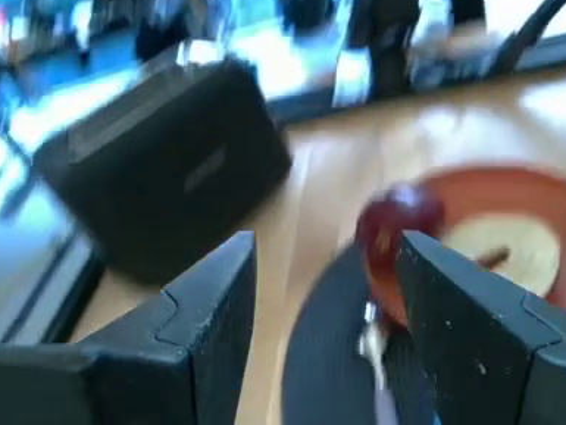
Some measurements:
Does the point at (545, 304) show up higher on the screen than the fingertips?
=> No.
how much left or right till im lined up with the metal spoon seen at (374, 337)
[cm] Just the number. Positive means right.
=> 6.3
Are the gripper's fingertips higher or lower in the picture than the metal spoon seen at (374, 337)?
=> Higher.
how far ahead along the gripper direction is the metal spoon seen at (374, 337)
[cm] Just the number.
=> 21.5
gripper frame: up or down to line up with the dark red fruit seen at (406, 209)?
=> down
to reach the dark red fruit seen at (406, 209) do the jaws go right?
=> Yes.
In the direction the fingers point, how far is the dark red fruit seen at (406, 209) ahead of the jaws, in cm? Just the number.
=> 24.9
